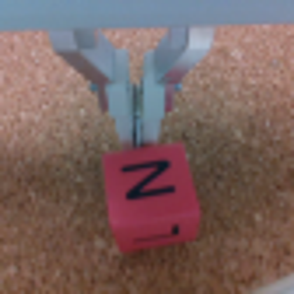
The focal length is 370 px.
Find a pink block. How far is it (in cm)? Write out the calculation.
Pixel: (152, 201)
Edge pixels: (110, 204), (193, 190)
Apparent size = √((193 − 110)² + (204 − 190)²) = 84 px
Actual size ≈ 3.3 cm
Depth = focal length × actual size / apparent size = 370 × 3.3 / 84 = 14.5 cm
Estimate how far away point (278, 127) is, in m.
0.202
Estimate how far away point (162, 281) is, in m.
0.161
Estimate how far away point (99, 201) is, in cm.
18.2
